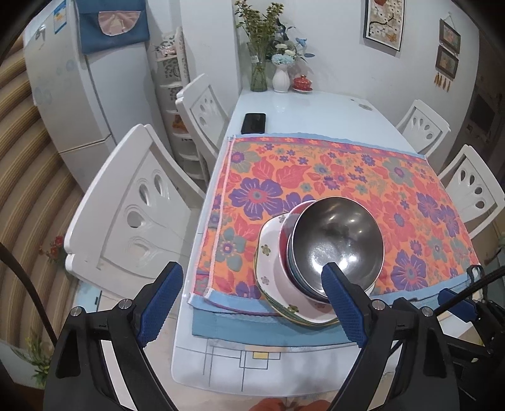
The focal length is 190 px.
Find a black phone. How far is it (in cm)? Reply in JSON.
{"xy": [253, 123], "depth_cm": 62.9}
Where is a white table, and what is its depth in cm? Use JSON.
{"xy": [309, 107], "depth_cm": 75.4}
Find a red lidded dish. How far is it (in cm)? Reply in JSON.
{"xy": [302, 83], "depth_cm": 84.7}
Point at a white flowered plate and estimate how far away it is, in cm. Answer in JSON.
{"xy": [271, 268], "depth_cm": 26.9}
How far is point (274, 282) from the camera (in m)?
0.25
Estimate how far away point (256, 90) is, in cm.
90.5
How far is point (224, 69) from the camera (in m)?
0.75
